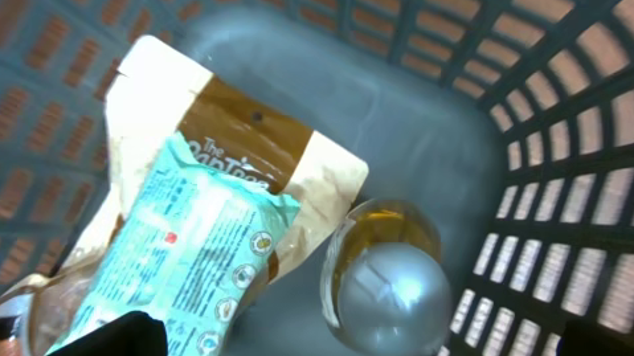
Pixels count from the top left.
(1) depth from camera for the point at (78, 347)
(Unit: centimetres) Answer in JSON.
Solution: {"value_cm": 7.8}
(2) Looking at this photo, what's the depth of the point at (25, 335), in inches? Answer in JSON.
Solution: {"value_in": 9.6}
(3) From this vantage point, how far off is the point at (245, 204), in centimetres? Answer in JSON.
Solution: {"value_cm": 23.5}
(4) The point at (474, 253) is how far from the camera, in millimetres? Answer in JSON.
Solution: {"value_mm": 260}
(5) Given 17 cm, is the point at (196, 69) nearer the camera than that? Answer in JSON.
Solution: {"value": false}
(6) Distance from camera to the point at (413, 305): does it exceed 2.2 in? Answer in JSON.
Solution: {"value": true}
